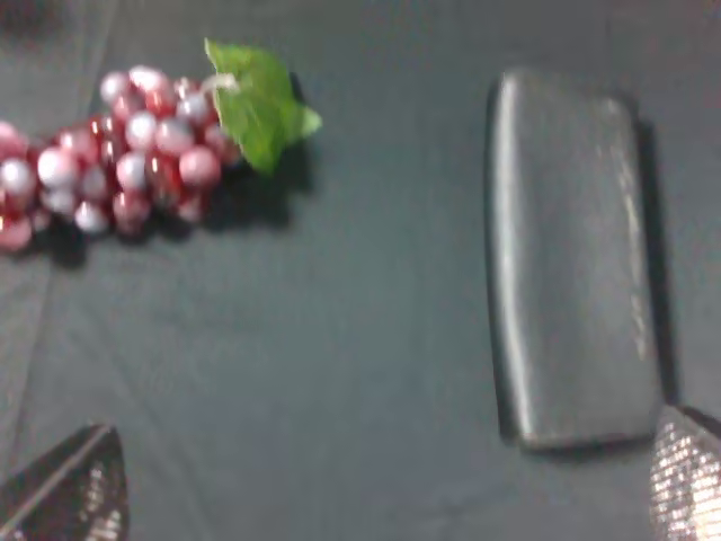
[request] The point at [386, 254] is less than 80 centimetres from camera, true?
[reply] Yes
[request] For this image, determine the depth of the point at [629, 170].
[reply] 33 centimetres
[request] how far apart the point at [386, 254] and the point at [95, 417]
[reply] 17 centimetres
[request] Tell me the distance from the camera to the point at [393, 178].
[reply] 37 centimetres
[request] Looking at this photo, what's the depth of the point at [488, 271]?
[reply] 32 centimetres
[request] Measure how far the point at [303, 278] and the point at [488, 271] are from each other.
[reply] 10 centimetres
